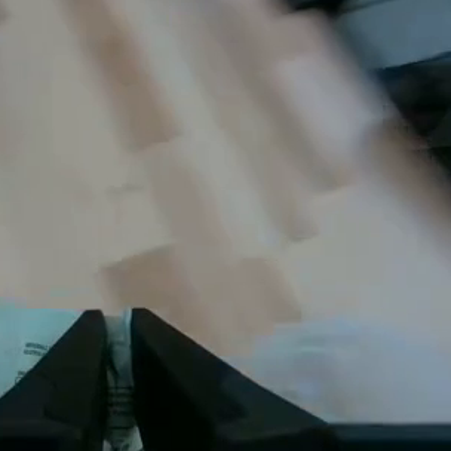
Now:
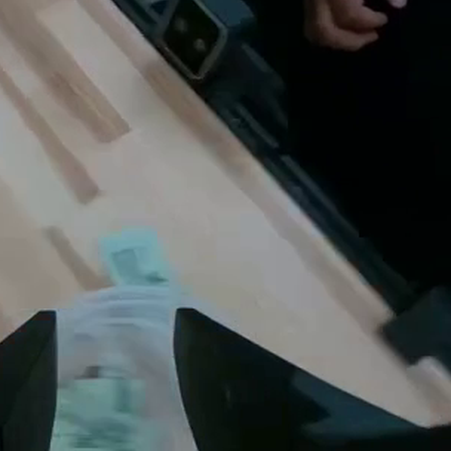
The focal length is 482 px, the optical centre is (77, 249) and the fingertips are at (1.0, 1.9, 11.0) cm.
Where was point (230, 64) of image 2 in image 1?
out of view
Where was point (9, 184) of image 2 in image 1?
[225, 212]
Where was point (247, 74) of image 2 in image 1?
out of view
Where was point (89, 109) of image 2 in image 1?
[310, 160]
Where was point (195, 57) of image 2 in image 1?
[426, 127]
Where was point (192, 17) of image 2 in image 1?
[438, 90]
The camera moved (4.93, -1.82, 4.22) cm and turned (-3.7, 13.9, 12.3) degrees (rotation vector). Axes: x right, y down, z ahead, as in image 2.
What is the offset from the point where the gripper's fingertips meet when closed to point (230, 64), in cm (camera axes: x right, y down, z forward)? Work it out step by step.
Match in image 1: out of view, so can't triangulate
Depth ~ 28.9 cm
Right of the camera = (x - centre x) * depth / focal length = (230 - 77) * 28.9 / 482 = 9.2 cm
Down from the camera = (y - centre y) * depth / focal length = (64 - 249) * 28.9 / 482 = -11.1 cm
From the fingertips = (right, down, depth) - fingertips = (9.2, -11.1, 28.9) - (1.0, 1.9, 11.0) = (8.2, -13.0, 17.9) cm
Would closing now pinch that exact spot? no
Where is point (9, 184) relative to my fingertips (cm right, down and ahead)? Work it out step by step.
Match in image 1: (225, 212)
Lens distortion: small
Without the rotation = (225, 212) rotated by (3.7, -13.9, -12.3) degrees = (91, 165)
Shift in x = 91 - 9 = 82 px
Pixels from centre = 91 - 77 = 14 px
Depth = (focal length * move right - pixels from centre * move ahead) / shift = (482 * 4.93 - 14 * 4.22) / 82 = (2376.26 - 59.08) / 82 = 2317.18 / 82 = 28.3 cm
Right of the camera = (x - centre x) * depth / focal length = (9 - 77) * 28.3 / 482 = -4.0 cm
Down from the camera = (y - centre y) * depth / focal length = (184 - 249) * 28.3 / 482 = -3.8 cm
From the fingertips = (right, down, depth) - fingertips = (-4.0, -3.8, 28.3) - (1.0, 1.9, 11.0) = (-5.0, -5.7, 17.3) cm
Would closing now pinch that exact spot? no
